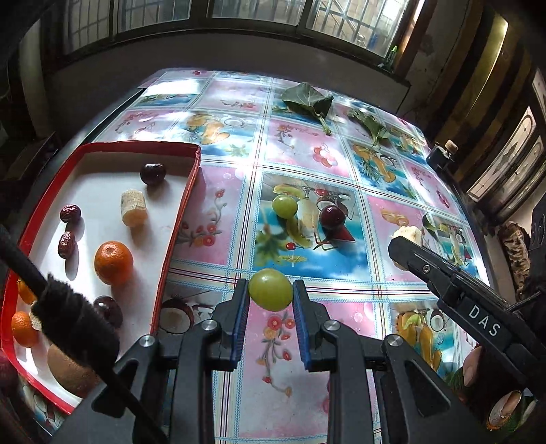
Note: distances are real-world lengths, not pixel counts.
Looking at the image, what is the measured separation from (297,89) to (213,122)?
244 mm

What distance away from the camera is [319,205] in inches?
9.42

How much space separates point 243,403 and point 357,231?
8.26 inches

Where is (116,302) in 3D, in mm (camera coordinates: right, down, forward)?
(-132, 61, 136)

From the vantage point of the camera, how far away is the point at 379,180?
0.979ft

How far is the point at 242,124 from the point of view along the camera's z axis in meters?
0.309

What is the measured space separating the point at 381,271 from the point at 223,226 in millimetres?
176

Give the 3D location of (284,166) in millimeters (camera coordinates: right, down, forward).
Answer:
(18, -84, 265)

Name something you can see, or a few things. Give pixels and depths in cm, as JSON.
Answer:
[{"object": "tangerine", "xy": [113, 262], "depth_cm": 12.7}, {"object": "dark plum", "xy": [331, 218], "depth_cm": 20.7}, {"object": "fruit chunk", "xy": [133, 207], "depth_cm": 16.0}, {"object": "green grape", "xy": [270, 289], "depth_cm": 11.4}, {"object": "red tray", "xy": [177, 219], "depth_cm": 16.1}]

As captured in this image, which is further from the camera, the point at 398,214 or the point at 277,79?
the point at 277,79

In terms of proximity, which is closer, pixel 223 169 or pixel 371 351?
pixel 371 351

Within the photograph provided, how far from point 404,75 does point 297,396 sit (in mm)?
1584

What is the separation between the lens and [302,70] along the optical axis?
0.955 metres

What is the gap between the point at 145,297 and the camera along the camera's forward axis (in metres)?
0.147

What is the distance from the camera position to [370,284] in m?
0.196

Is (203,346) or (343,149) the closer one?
(203,346)

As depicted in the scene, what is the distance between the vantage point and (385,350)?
6.1cm

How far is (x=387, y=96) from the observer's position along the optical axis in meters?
1.021
